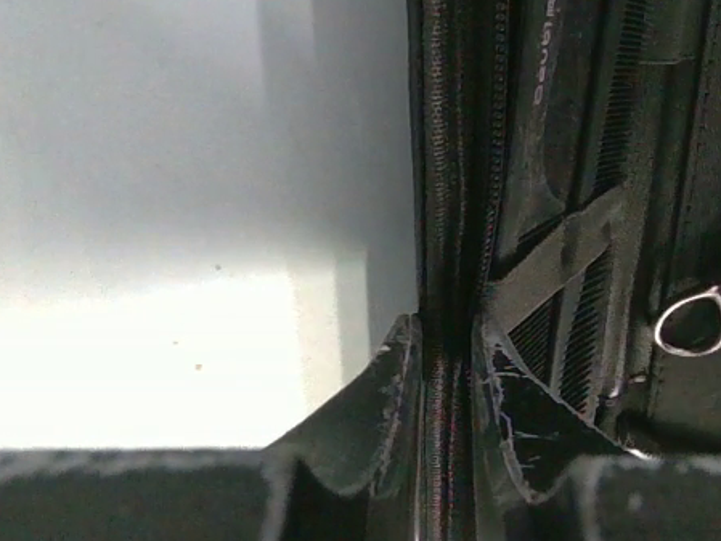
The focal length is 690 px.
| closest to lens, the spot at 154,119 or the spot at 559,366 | the spot at 154,119 |
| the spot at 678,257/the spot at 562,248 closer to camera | the spot at 562,248 |
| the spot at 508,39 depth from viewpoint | 13 cm |
